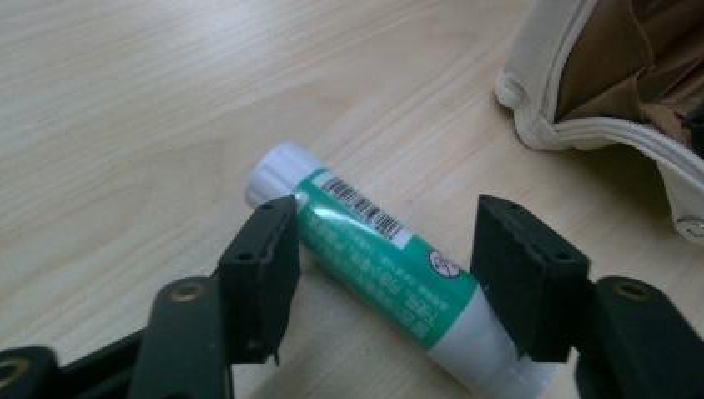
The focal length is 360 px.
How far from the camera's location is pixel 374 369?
114mm

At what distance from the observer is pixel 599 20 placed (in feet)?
0.346

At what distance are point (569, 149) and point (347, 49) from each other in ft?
0.362

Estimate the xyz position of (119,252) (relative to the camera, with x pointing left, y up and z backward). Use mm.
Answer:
(80, -18, -124)

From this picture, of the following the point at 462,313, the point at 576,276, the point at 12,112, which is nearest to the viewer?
the point at 576,276

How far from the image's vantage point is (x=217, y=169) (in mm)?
140

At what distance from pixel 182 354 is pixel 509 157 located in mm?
142

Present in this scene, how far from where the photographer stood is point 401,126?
6.14 inches

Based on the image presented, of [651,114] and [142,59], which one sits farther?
[142,59]

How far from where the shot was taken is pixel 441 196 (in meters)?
0.143

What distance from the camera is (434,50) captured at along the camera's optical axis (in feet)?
0.583

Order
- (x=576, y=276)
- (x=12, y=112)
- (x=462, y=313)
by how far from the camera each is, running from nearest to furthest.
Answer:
(x=576, y=276) < (x=462, y=313) < (x=12, y=112)

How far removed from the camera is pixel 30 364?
0.053 meters

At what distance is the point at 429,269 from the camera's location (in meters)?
0.103

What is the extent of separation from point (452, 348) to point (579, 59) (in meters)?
0.098

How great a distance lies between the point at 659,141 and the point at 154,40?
198 mm

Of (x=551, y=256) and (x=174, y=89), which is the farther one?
(x=174, y=89)

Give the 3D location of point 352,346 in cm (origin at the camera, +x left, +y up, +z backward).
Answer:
(0.0, -4.7, -11.7)

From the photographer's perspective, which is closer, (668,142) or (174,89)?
(668,142)

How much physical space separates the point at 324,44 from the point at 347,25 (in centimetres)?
1.8

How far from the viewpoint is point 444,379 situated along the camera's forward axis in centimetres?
11.4

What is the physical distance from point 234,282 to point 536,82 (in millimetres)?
125

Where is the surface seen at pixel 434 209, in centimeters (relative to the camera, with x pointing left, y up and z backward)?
(-3.2, -0.4, -14.0)
